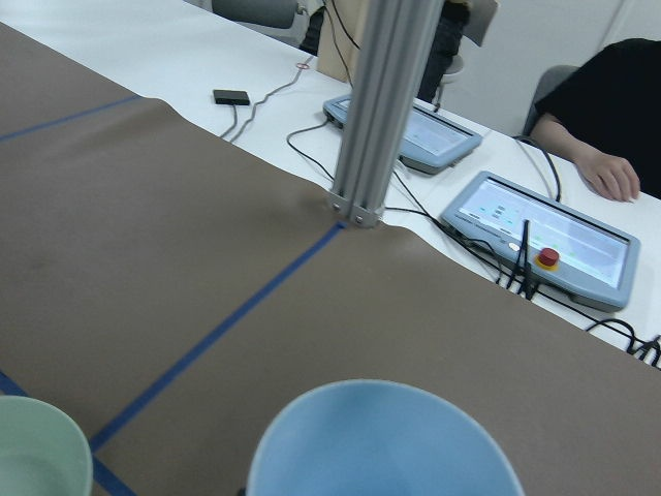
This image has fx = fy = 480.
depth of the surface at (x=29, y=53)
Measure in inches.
About 33 inches
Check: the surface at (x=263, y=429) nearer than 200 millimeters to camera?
No
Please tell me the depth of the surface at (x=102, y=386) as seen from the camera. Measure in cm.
About 38 centimeters
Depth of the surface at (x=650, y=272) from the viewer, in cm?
About 76 centimeters
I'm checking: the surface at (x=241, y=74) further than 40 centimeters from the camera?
Yes
